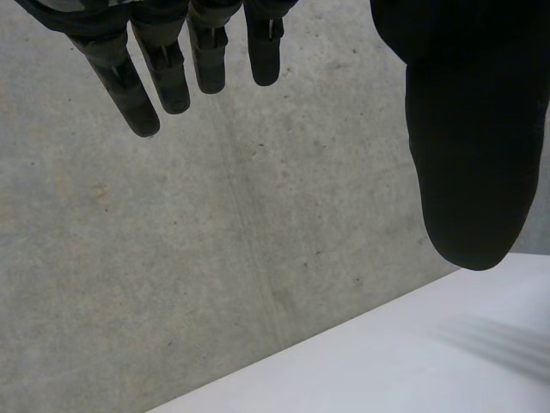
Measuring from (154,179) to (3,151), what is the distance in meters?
0.244

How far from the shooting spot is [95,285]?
0.599m

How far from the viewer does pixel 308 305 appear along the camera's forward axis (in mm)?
729

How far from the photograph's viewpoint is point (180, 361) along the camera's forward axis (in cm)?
63.8

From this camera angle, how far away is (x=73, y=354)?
1.912 ft

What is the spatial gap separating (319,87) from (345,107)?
3.11 inches

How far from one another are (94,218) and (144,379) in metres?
0.310

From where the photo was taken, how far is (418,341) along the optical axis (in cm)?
59.3

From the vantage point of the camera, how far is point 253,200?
2.300ft

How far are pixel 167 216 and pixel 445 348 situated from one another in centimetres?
54.0

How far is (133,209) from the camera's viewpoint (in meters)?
0.625

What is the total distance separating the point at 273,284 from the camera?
70.6cm

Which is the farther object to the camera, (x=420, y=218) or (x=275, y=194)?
(x=420, y=218)

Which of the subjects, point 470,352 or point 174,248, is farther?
point 174,248

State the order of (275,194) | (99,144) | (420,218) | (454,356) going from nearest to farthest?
1. (454,356)
2. (99,144)
3. (275,194)
4. (420,218)

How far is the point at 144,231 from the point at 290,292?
0.321 m

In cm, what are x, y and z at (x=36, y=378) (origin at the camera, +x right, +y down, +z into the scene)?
(-40.3, 28.4, 56.4)

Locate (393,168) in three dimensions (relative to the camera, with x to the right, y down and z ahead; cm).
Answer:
(28.5, -10.0, 81.9)

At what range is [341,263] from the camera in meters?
0.761

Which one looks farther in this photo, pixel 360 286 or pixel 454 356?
pixel 360 286

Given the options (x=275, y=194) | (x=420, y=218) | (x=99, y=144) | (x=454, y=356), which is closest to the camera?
(x=454, y=356)

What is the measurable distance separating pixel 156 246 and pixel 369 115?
56.1 cm

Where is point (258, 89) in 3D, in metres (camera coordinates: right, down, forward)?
(-0.037, -0.254, 0.716)
